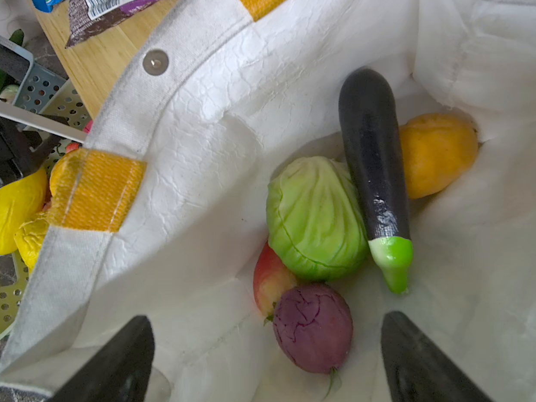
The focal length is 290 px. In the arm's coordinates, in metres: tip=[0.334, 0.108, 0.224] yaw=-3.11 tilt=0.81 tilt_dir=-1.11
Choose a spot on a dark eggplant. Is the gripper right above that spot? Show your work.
Dark eggplant: at (365, 102)
Where the gripper would land: (338, 278)
Offset right in the image ≈ 0.032 m
Offset up in the image ≈ 0.122 m
Image right, in the arm's axes = (cos(yaw), sin(yaw)) = (cos(-3.11), sin(-3.11)) = (-1.000, -0.032)
Image up, in the arm's axes = (-sin(yaw), cos(yaw)) = (0.032, -1.000)
Move = offset right × image right + offset up × image up = 0.032 × (-1.000, -0.032) + 0.122 × (0.032, -1.000) = (-0.028, -0.123) m
Goal = tip + move = (0.334, 0.108) + (-0.028, -0.123) = (0.306, -0.015) m
Distance to move = √((-0.028)² + (-0.123)²) = 0.126 m
Lined up (within 0.02 m)? 0.126 ≥ 0.02, so no
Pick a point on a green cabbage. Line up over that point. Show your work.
Green cabbage: at (313, 208)
Where the gripper would land: (338, 278)
Offset right in the image ≈ -0.011 m
Offset up in the image ≈ 0.048 m
Image right, in the arm's axes = (cos(yaw), sin(yaw)) = (cos(-3.11), sin(-3.11)) = (-1.000, -0.032)
Image up, in the arm's axes = (-sin(yaw), cos(yaw)) = (0.032, -1.000)
Move = offset right × image right + offset up × image up = -0.011 × (-1.000, -0.032) + 0.048 × (0.032, -1.000) = (0.013, -0.048) m
Goal = tip + move = (0.334, 0.108) + (0.013, -0.048) = (0.347, 0.060) m
Distance to move = √(0.013² + (-0.048)²) = 0.050 m
Lined up already (within 0.02 m)? 0.050 ≥ 0.02, so no
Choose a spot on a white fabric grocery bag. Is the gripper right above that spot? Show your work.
White fabric grocery bag: at (515, 21)
Where the gripper would land: (338, 278)
Offset right in the image ≈ 0.093 m
Offset up in the image ≈ 0.103 m
Image right, in the arm's axes = (cos(yaw), sin(yaw)) = (cos(-3.11), sin(-3.11)) = (-1.000, -0.032)
Image up, in the arm's axes = (-sin(yaw), cos(yaw)) = (0.032, -1.000)
Move = offset right × image right + offset up × image up = 0.093 × (-1.000, -0.032) + 0.103 × (0.032, -1.000) = (-0.090, -0.106) m
Goal = tip + move = (0.334, 0.108) + (-0.090, -0.106) = (0.244, 0.002) m
Distance to move = √((-0.090)² + (-0.106)²) = 0.139 m
Lined up (within 0.02 m)? 0.139 ≥ 0.02, so no
